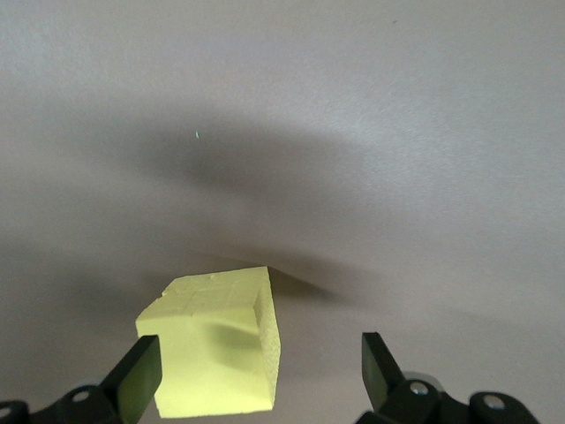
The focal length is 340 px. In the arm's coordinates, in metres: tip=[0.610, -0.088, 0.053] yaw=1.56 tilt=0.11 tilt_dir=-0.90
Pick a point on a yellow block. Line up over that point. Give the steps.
Yellow block: pixel (213, 321)
Where the gripper would land: (263, 332)
Gap right in the image: about -0.024 m
Gap up in the image: about 0.008 m
Image right, in the arm's axes = (cos(yaw), sin(yaw)) = (cos(1.56), sin(1.56)) = (0.011, 1.000)
Image up, in the arm's axes = (-sin(yaw), cos(yaw)) = (-1.000, 0.011)
Move = gap right * image right + gap up * image up = -0.024 * (0.011, 1.000) + 0.008 * (-1.000, 0.011) = (-0.008, -0.024) m
Goal = tip + move = (0.610, -0.088) + (-0.008, -0.024) = (0.602, -0.112) m
Length of the move = sqrt((-0.008)^2 + (-0.024)^2) = 0.025 m
Lined up already (within 0.02 m)? 0.025 >= 0.02, so no
